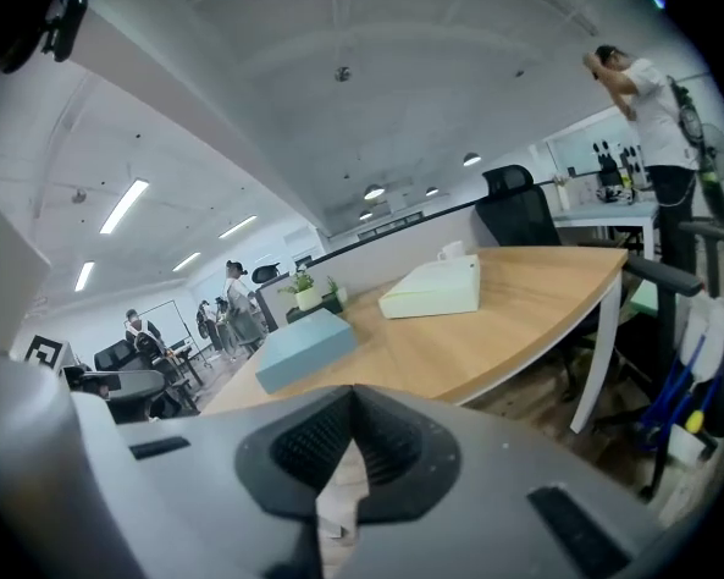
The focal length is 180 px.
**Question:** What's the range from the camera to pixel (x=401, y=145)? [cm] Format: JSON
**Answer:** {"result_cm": 388.8}

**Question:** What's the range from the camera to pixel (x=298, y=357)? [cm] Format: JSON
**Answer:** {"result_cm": 36.2}

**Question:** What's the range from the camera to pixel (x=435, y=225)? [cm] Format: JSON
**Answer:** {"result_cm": 95.2}

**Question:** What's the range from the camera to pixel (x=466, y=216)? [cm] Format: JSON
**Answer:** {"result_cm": 95.2}

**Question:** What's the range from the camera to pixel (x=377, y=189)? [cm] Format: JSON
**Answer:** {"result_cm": 409.9}

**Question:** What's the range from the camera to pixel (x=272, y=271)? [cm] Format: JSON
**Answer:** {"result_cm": 153.7}

